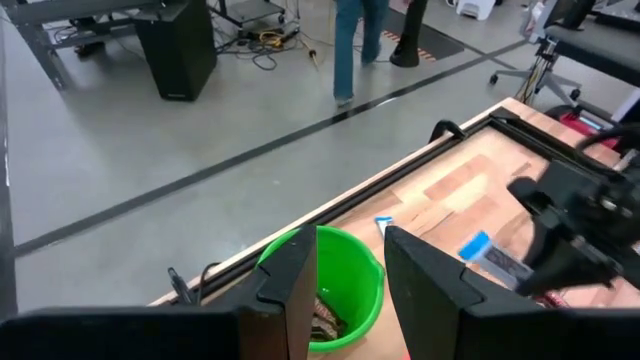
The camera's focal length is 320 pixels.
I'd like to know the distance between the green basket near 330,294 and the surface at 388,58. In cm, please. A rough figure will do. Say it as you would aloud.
two hundred seventy-eight centimetres

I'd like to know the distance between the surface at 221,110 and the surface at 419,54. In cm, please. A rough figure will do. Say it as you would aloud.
one hundred eighty-eight centimetres

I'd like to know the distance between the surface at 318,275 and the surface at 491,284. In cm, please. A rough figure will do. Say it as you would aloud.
forty-seven centimetres

